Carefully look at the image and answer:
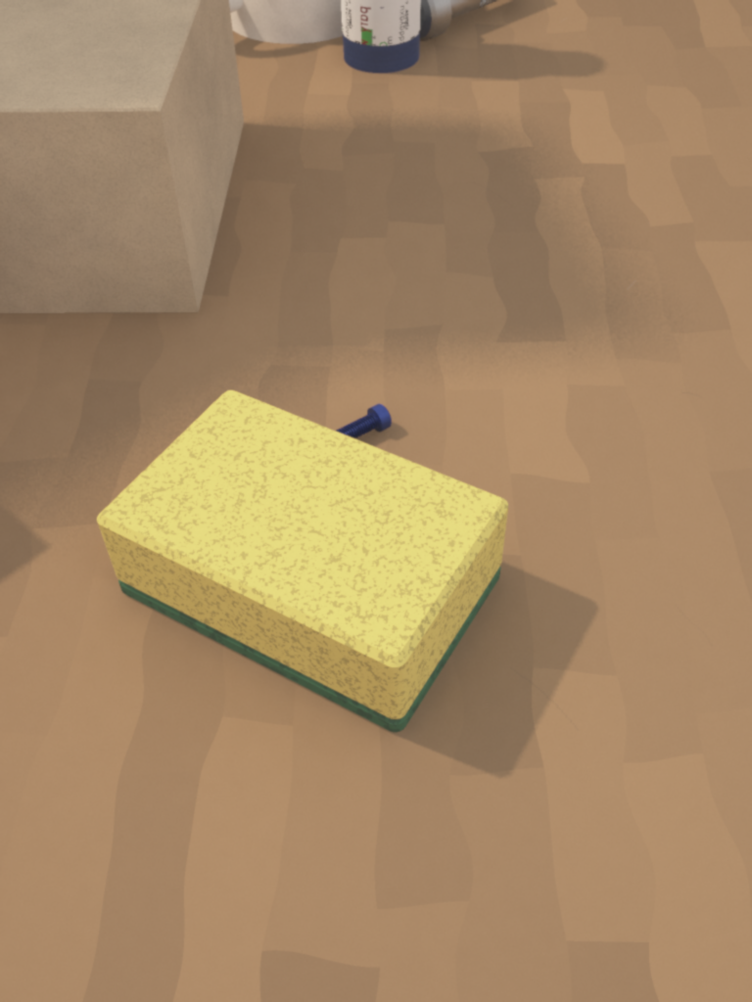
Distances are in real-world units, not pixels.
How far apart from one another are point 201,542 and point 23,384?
0.14 metres

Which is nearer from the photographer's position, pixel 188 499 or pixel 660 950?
pixel 660 950

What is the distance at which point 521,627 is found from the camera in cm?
28.7

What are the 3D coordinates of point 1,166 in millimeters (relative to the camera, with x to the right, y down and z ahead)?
(-133, -119, 346)

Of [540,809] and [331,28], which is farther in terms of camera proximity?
[331,28]

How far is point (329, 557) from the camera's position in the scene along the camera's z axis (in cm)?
26.1

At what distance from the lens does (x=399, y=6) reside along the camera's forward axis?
51.1 centimetres

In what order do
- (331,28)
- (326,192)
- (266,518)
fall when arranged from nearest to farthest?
1. (266,518)
2. (326,192)
3. (331,28)

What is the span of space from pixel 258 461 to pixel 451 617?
7.3 centimetres

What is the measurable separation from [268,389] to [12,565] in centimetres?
11.1

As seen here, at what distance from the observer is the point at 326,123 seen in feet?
1.63

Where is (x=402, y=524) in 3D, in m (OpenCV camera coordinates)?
(0.007, 0.007, 0.268)

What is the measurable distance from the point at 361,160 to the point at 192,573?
282mm

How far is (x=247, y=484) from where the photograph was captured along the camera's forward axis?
0.28 meters

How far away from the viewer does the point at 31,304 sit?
0.39 metres

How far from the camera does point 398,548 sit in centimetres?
26.2

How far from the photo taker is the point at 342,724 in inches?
10.49
